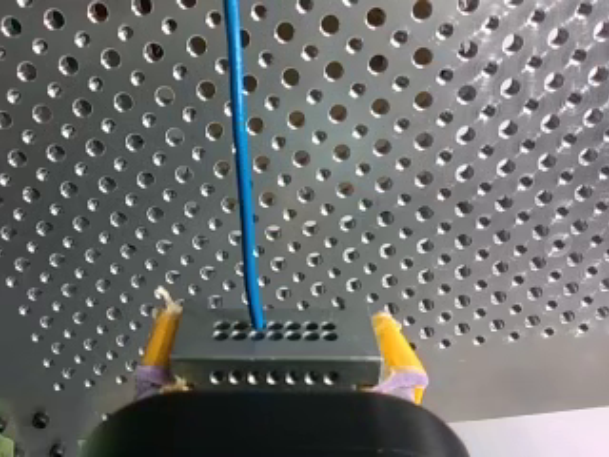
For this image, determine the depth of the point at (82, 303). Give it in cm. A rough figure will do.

32 centimetres

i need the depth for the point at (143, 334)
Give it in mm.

336 millimetres

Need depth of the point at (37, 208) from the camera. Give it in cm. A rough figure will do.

29 centimetres

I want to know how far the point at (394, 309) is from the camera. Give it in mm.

338 millimetres

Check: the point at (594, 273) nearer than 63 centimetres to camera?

yep

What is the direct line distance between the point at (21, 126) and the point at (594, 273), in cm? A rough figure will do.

31 centimetres

